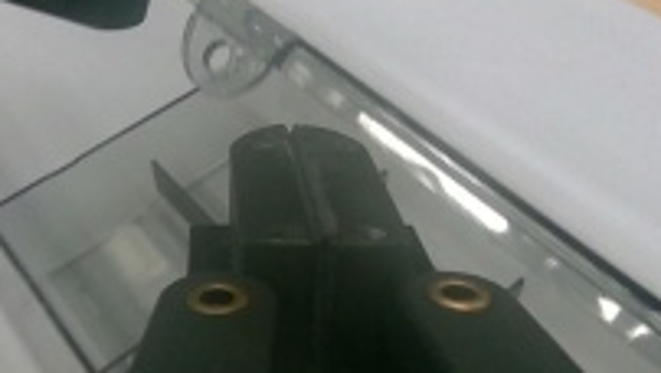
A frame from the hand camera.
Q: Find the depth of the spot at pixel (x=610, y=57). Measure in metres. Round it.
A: 0.33 metres
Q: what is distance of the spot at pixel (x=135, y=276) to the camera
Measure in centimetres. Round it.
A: 25 centimetres
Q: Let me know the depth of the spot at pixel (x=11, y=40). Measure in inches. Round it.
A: 13 inches
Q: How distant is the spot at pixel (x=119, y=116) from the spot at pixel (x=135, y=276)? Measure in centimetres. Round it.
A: 9 centimetres
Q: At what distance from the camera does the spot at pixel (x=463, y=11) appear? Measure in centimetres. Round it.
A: 35 centimetres
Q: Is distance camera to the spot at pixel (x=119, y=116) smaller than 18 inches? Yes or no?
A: Yes
